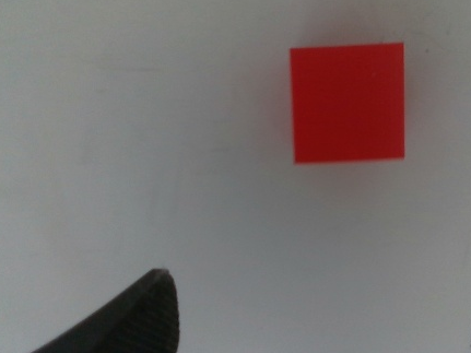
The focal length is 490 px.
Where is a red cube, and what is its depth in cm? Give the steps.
Pixel: (348, 103)
Endpoints: (346, 46), (352, 161)
Size in the image = √((352 − 346)² + (161 − 46)²) = 115 px
Physical size ≈ 4.8 cm
Distance = focal length × physical size ÷ size in the image = 490 × 4.8 ÷ 115 = 20.5 cm
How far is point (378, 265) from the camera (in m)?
0.273
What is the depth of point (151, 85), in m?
0.255
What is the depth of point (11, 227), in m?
0.267
